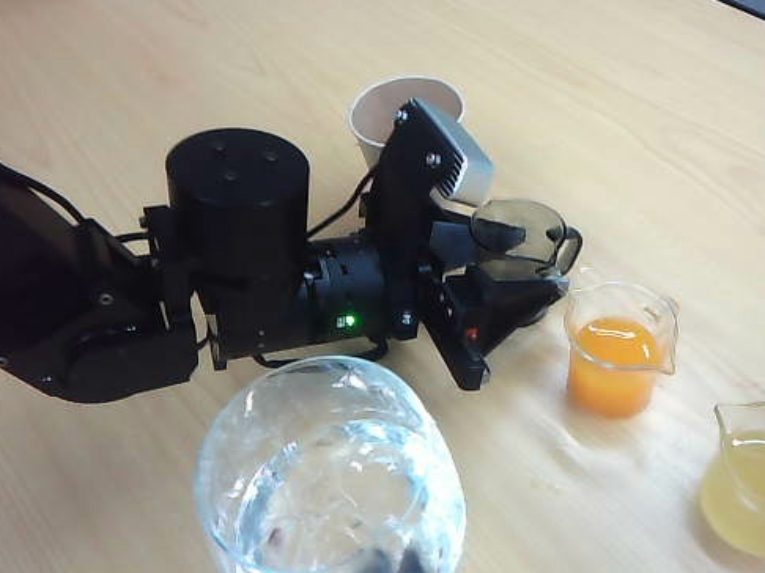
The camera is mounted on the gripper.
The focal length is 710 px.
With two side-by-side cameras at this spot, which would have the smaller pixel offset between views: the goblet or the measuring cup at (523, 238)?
The measuring cup
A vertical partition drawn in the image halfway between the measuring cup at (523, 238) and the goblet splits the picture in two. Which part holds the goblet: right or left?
Left
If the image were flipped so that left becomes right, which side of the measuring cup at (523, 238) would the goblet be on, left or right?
Right
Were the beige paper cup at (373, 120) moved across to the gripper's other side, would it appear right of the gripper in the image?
Yes
